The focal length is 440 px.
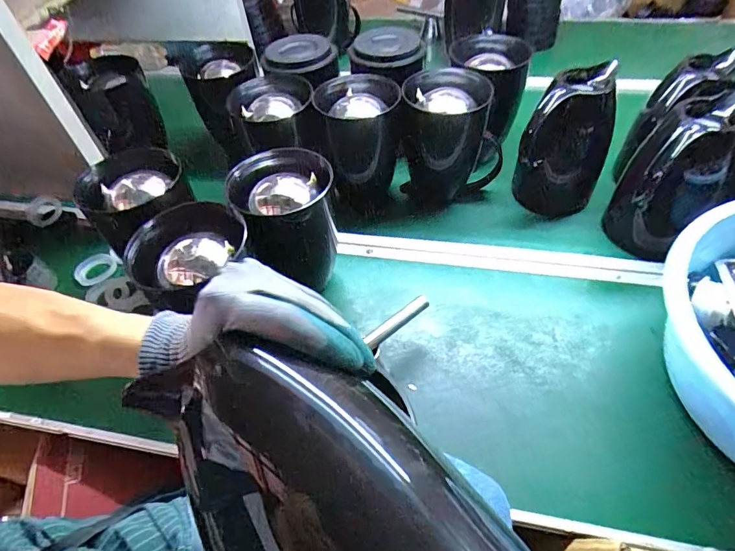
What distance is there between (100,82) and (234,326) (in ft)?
2.568

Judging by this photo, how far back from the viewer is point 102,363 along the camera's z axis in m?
0.305

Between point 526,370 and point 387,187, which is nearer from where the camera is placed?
point 526,370

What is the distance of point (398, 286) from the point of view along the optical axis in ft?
2.145

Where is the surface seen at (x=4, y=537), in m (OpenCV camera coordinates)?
(-0.326, 0.234, 0.392)

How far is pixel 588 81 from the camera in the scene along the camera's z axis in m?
0.623

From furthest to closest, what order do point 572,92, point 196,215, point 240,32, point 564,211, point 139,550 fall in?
point 240,32 > point 564,211 > point 572,92 > point 196,215 > point 139,550

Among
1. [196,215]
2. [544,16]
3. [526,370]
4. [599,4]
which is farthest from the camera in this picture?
[599,4]

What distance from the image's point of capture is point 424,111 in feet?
2.102

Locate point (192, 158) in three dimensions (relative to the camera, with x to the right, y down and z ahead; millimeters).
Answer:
(-353, -235, 880)

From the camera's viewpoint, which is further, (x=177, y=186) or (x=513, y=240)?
(x=513, y=240)

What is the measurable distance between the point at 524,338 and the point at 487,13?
802 millimetres

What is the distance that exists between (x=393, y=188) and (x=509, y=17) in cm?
62.7

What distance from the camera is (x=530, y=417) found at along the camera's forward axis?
1.702 feet

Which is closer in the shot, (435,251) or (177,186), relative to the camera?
(177,186)

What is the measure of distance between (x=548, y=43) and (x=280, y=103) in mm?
815

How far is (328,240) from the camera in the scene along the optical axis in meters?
0.529

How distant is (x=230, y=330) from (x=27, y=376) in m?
0.194

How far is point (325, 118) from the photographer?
611 millimetres

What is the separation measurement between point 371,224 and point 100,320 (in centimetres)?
56.5

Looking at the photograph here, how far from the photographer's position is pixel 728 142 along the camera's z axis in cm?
55.3

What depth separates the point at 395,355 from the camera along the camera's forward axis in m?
0.582

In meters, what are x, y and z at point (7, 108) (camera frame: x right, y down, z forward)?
(-0.537, -0.249, 0.652)
